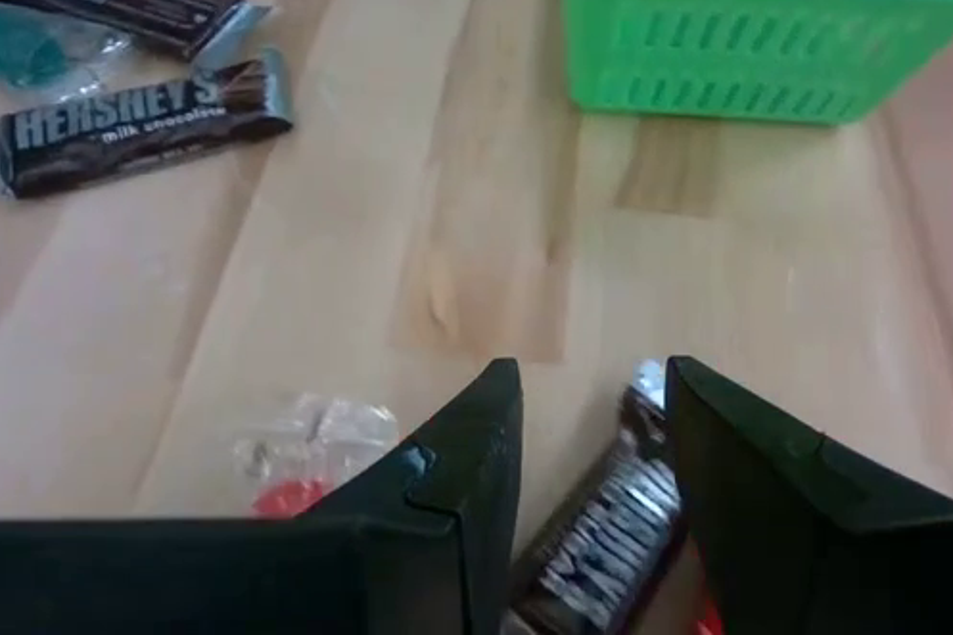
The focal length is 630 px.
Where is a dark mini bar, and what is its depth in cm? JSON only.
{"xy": [610, 509], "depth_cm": 12.5}
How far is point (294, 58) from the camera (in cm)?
19.4
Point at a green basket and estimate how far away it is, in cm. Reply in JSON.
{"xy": [783, 23], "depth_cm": 15.0}
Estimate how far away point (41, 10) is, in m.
0.185
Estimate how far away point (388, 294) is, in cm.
15.6
